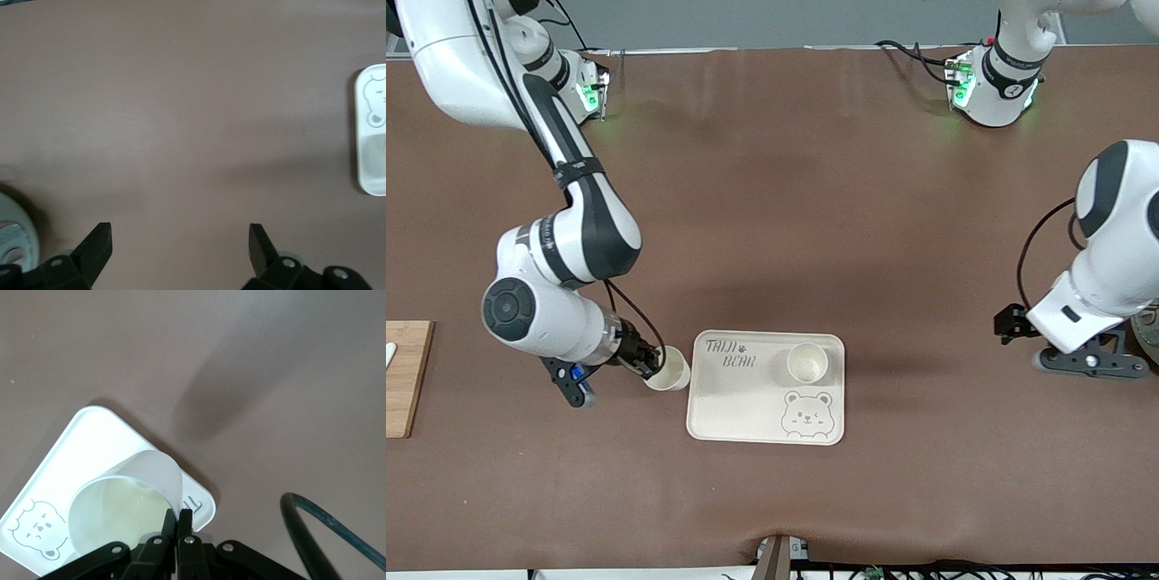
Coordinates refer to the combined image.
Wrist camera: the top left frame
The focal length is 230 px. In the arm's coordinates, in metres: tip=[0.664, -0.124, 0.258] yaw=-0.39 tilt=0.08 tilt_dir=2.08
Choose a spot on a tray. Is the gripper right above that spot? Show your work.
Tray: pixel (372, 130)
Spot straight below the gripper: (198, 175)
Offset right in the picture ~ 0.303 m
Offset up in the picture ~ 0.077 m
Picture right, in the arm's axes = (cos(yaw), sin(yaw)) = (cos(-0.39), sin(-0.39)) = (0.925, -0.380)
Picture up, in the arm's axes = (-sin(yaw), cos(yaw)) = (0.380, 0.925)
Move = offset right * picture right + offset up * picture up = 0.303 * (0.925, -0.380) + 0.077 * (0.380, 0.925) = (0.310, -0.044) m
Target = tip + move = (0.664, -0.124) + (0.310, -0.044) = (0.974, -0.168) m
Length of the move = sqrt(0.310**2 + (-0.044)**2) = 0.313 m
Lined up (within 0.02 m)? 0.313 >= 0.02, so no
